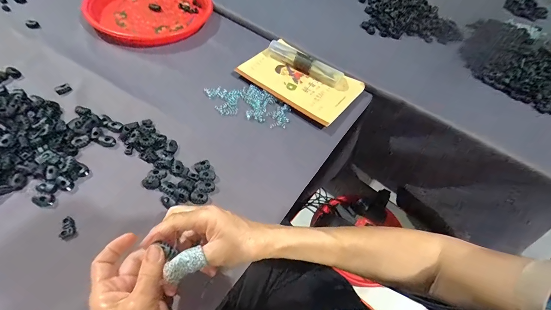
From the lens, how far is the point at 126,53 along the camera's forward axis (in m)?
0.538

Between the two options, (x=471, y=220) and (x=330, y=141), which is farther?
(x=471, y=220)

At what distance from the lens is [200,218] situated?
0.951 ft

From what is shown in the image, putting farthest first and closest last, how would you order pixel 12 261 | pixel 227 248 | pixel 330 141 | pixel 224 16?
pixel 224 16
pixel 330 141
pixel 12 261
pixel 227 248

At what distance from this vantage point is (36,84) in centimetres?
46.9

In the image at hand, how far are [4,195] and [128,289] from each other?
22.6cm

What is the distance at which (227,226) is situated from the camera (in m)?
0.292

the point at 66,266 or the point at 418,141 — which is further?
the point at 418,141

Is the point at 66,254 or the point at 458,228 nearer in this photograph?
the point at 66,254

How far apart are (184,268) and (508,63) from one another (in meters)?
0.751

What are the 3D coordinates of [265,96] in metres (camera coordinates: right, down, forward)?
(-0.019, -0.107, 0.504)

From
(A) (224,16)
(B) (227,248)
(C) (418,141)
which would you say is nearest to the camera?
(B) (227,248)

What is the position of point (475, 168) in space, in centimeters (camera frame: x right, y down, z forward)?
(37.6, 2.6, 52.1)

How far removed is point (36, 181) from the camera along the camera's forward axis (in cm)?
36.0

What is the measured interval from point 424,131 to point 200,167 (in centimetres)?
42.6

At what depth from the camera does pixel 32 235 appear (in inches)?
12.97

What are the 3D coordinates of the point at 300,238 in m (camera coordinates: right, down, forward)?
(0.029, 0.095, 0.314)

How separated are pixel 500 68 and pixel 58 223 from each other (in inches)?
33.12

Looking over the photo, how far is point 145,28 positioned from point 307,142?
0.424m

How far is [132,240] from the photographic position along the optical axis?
0.965ft

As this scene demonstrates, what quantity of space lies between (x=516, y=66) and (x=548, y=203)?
0.308m

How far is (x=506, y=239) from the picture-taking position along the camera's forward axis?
536mm

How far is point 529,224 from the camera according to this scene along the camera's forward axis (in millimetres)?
501
